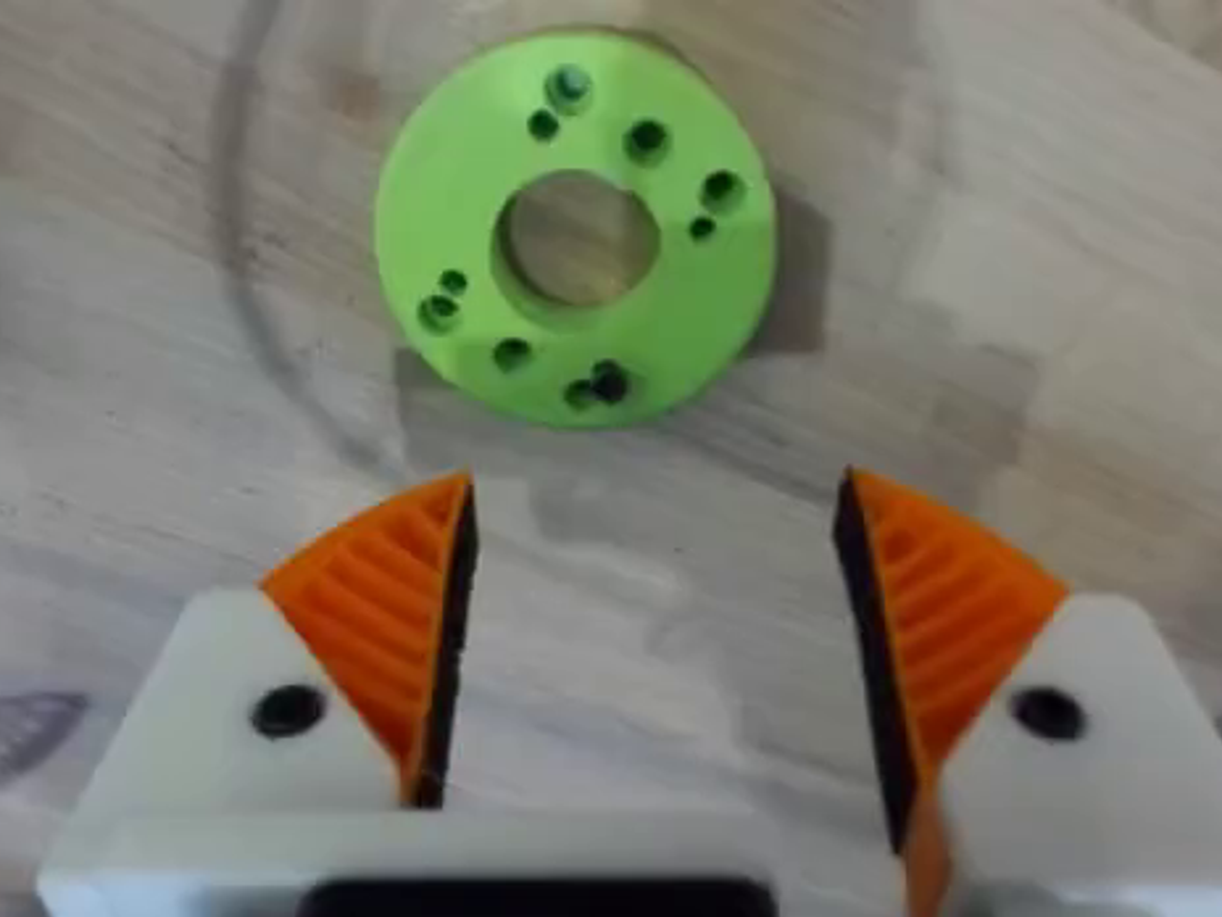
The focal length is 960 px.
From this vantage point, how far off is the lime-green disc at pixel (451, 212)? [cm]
20.5 centimetres
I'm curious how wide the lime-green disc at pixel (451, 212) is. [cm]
8.7 centimetres
